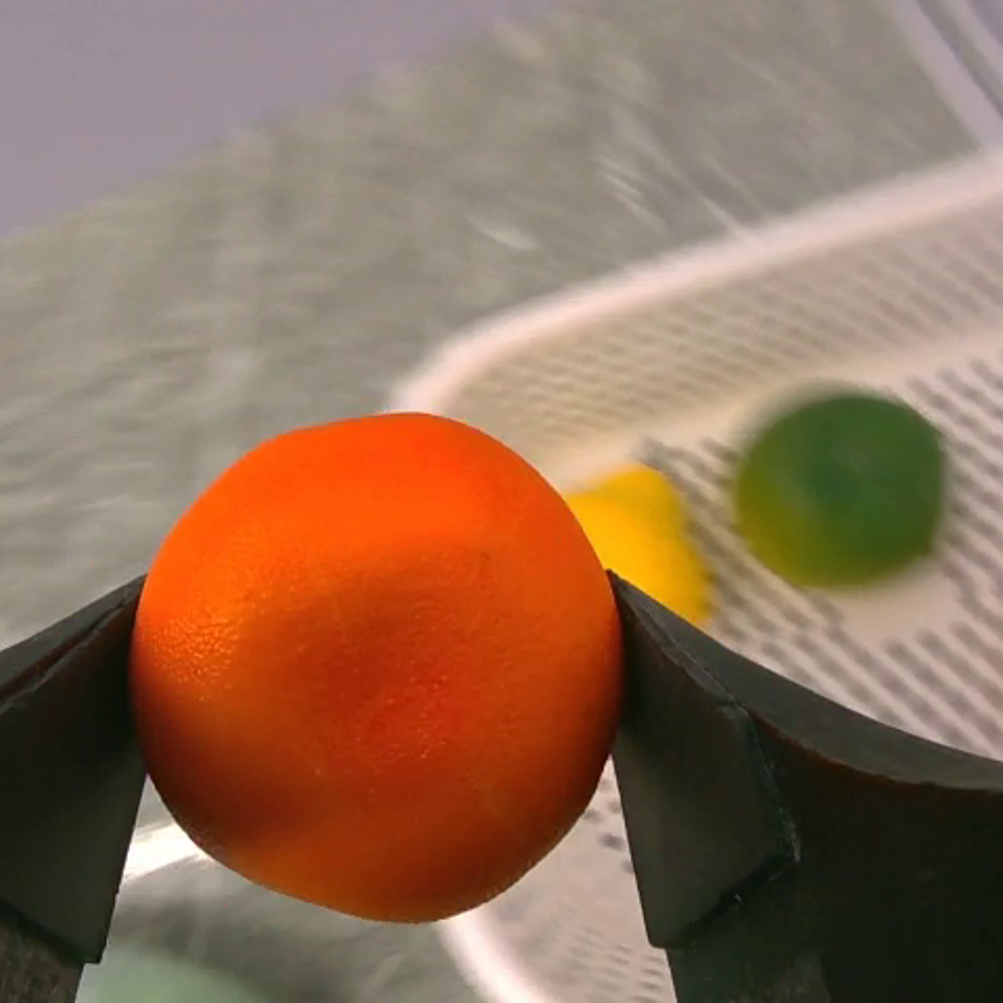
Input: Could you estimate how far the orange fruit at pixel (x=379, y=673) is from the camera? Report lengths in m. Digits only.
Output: 0.105
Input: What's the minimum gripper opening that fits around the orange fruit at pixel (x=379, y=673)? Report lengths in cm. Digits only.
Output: 6.9
